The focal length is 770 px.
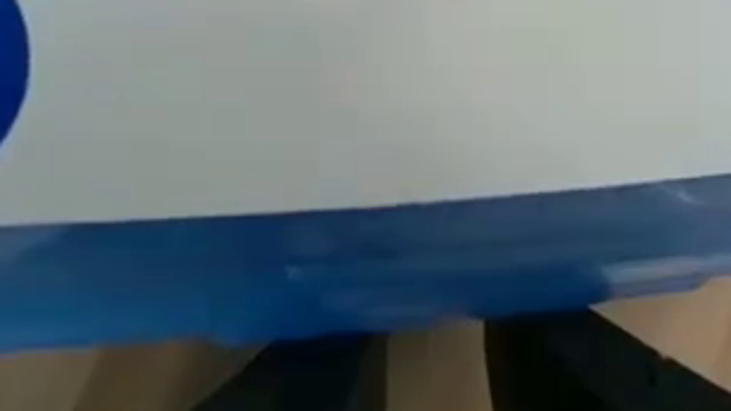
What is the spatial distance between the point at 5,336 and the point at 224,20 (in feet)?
0.105

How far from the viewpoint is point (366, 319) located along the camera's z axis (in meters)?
0.071

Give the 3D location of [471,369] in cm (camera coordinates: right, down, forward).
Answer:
(1.4, 2.2, 10.4)

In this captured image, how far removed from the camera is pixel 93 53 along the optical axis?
0.206 feet

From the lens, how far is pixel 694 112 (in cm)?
7.7

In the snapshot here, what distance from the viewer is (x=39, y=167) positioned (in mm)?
63

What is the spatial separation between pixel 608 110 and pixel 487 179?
1.4 cm

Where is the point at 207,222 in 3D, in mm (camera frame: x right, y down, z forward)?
(-14, 1, 66)

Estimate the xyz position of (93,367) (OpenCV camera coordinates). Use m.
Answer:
(-0.032, 0.019, 0.092)

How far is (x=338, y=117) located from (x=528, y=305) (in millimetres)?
27

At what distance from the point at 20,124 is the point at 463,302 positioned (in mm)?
42

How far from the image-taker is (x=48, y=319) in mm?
65

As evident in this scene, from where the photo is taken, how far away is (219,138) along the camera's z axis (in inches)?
2.60

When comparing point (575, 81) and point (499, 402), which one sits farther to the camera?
point (499, 402)

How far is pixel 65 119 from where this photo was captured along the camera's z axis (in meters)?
0.063

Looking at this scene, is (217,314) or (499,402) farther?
(499,402)

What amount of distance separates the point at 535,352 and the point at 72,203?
0.048 m

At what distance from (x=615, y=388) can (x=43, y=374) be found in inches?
2.52

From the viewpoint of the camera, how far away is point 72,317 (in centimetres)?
6.5

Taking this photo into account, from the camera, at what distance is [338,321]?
7.1 cm
